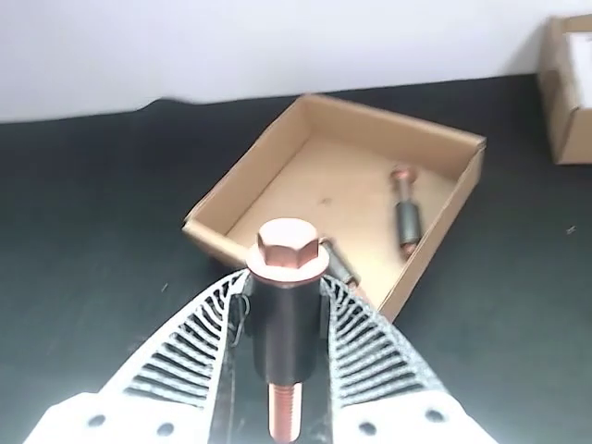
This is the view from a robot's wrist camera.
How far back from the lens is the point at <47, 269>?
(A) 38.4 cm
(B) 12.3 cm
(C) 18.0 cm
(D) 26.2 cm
(A) 38.4 cm

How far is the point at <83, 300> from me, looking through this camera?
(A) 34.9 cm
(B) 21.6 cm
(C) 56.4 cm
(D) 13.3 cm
(A) 34.9 cm

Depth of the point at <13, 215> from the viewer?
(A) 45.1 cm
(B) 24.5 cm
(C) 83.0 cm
(A) 45.1 cm

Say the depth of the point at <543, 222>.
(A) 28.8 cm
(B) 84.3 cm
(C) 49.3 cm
(A) 28.8 cm

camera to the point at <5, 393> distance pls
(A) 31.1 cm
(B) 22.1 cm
(A) 31.1 cm

